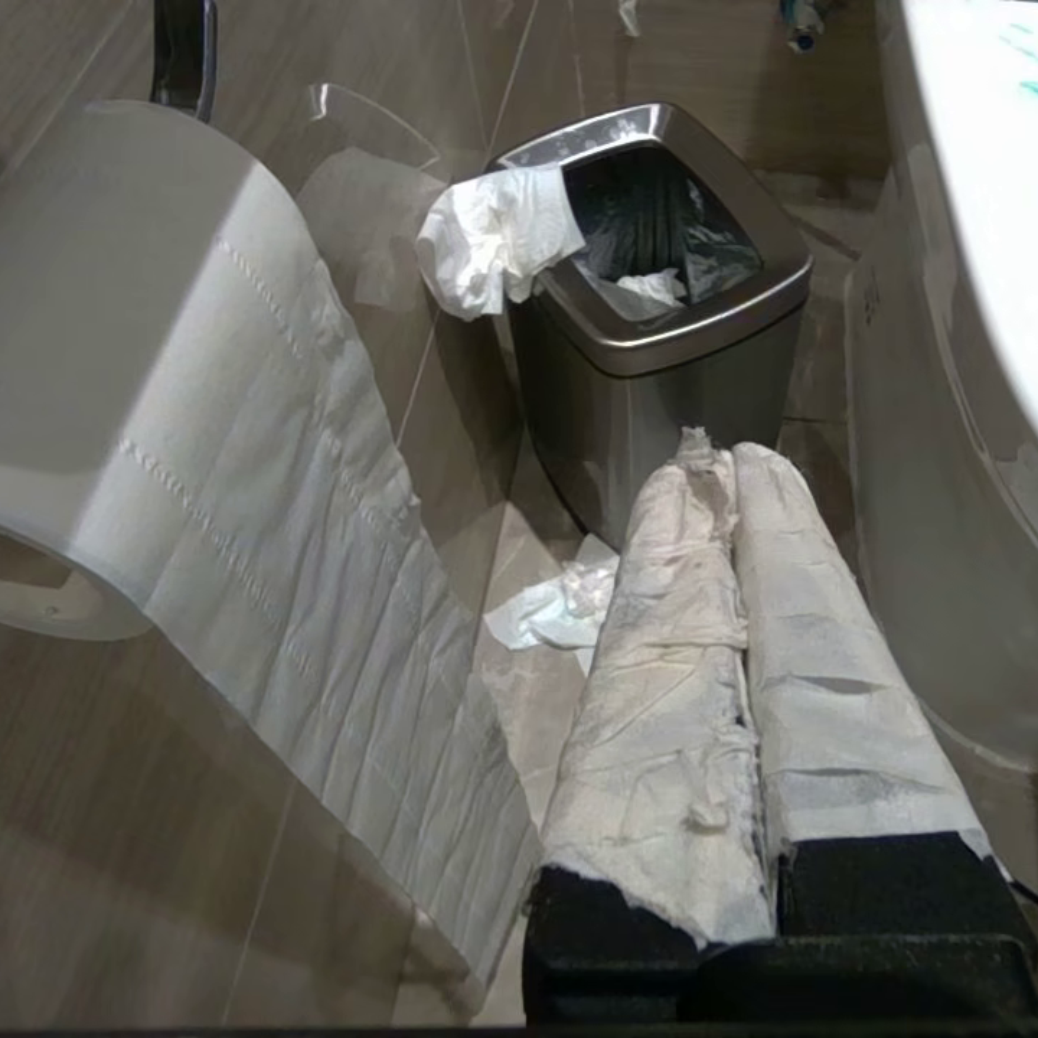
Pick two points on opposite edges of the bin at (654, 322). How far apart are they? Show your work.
True span ≈ 22.2 cm
Edges: (515, 350), (808, 291)
Apparent span = √((808 - 515)² + (350 - 291)²) = 299 px
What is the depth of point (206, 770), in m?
0.390
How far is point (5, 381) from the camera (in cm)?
17.2
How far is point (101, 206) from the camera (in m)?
0.198
